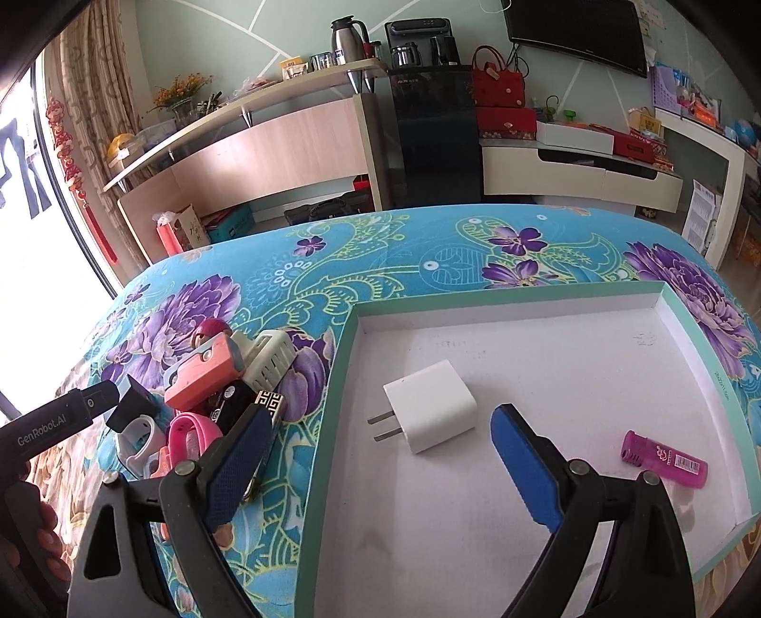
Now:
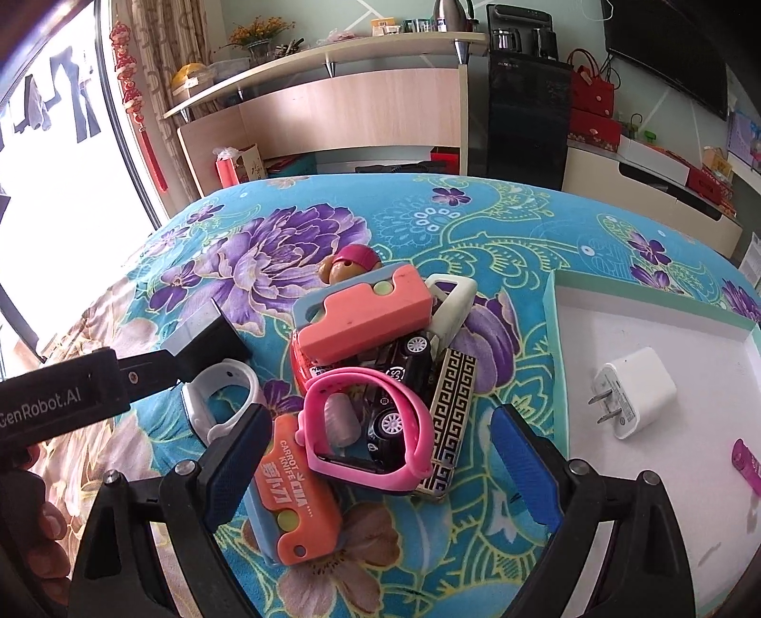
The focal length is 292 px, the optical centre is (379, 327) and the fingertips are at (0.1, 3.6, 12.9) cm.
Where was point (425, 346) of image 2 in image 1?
[234, 392]
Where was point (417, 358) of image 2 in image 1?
[230, 402]
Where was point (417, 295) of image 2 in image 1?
[222, 358]
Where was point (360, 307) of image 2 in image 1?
[192, 372]
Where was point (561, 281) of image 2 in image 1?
[364, 312]
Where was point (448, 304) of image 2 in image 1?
[259, 356]
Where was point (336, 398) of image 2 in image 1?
[192, 434]
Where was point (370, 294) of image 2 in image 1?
[199, 361]
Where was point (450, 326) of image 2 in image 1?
[259, 373]
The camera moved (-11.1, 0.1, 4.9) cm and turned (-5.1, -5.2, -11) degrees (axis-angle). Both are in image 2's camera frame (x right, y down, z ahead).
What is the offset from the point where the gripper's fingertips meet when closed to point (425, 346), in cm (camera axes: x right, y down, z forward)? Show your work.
In image 1: (234, 392)
Lens distortion: too large to triangulate
Estimated depth ≈ 14.0 cm
Right of the camera = (x - centre x) * depth / focal length = (425 - 379) * 14.0 / 292 = 2.2 cm
Down from the camera = (y - centre y) * depth / focal length = (346 - 327) * 14.0 / 292 = 0.9 cm
From the fingertips = (right, down, depth) - fingertips = (2.2, 0.9, 14.0) - (0.1, 3.6, 12.9) = (2.1, -2.7, 1.1) cm
Is that point where the fingertips would close? no
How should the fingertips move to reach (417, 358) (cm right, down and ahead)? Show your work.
In image 1: (230, 402)
Lens distortion: too large to triangulate
Estimated depth ≈ 13.7 cm
Right of the camera = (x - centre x) * depth / focal length = (417 - 379) * 13.7 / 292 = 1.8 cm
Down from the camera = (y - centre y) * depth / focal length = (358 - 327) * 13.7 / 292 = 1.5 cm
From the fingertips = (right, down, depth) - fingertips = (1.8, 1.5, 13.7) - (0.1, 3.6, 12.9) = (1.7, -2.1, 0.8) cm
Is that point where the fingertips would close? no
